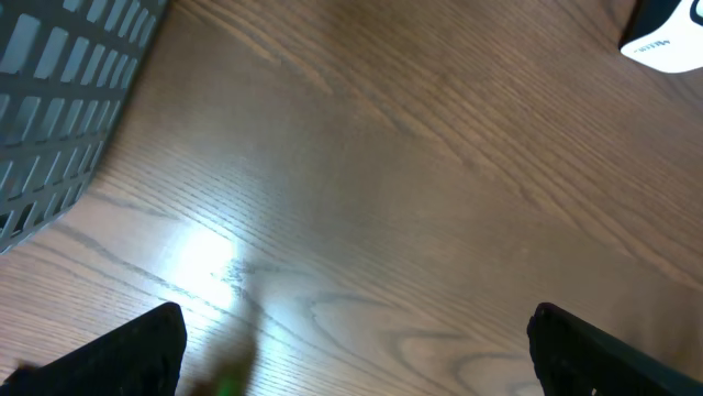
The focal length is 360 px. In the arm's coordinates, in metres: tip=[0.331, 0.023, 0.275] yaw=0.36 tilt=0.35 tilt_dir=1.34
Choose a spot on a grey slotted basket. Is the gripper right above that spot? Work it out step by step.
Grey slotted basket: pixel (74, 42)
Going straight down, the gripper lands at: (298, 185)
Offset right in the picture ≈ -0.125 m
Offset up in the picture ≈ 0.099 m
Picture right, in the arm's axes = (cos(yaw), sin(yaw)) = (cos(0.36), sin(0.36)) = (0.936, 0.352)
Picture up, in the arm's axes = (-sin(yaw), cos(yaw)) = (-0.352, 0.936)
Move = offset right · picture right + offset up · picture up = -0.125 · (0.936, 0.352) + 0.099 · (-0.352, 0.936) = (-0.152, 0.049) m
New position = tip + move = (0.331, 0.023) + (-0.152, 0.049) = (0.179, 0.072) m
Distance to move = √((-0.152)² + 0.049²) = 0.160 m
Lined up (within 0.02 m)? 0.160 ≥ 0.02, so no
